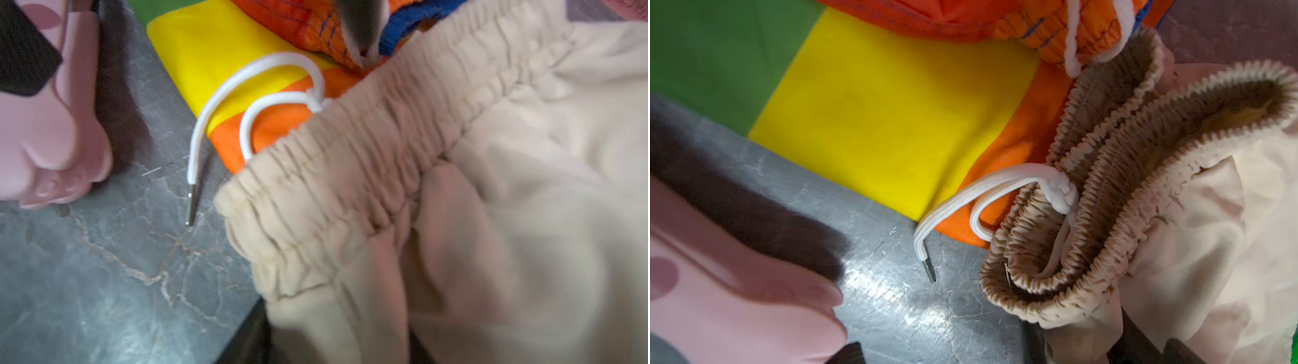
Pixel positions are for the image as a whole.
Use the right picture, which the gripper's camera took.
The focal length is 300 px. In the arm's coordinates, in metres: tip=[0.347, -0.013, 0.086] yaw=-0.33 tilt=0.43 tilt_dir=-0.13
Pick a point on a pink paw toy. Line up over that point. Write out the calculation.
Pink paw toy: pixel (717, 314)
Where the gripper would land: (948, 235)
Offset right in the image ≈ -0.084 m
Offset up in the image ≈ 0.008 m, after correcting for the viewing angle (in raw pixels, the point is below the landing spot)
Image right, in the arm's axes = (cos(yaw), sin(yaw)) = (cos(-0.33), sin(-0.33)) = (0.946, -0.324)
Image up, in the arm's axes = (-sin(yaw), cos(yaw)) = (0.324, 0.946)
Move = offset right * image right + offset up * image up = -0.084 * (0.946, -0.324) + 0.008 * (0.324, 0.946) = (-0.077, 0.035) m
Target = tip + move = (0.347, -0.013) + (-0.077, 0.035) = (0.270, 0.022) m
Distance to move = sqrt((-0.077)^2 + 0.035^2) = 0.085 m
Already lined up (within 0.02 m)? 0.085 >= 0.02, so no
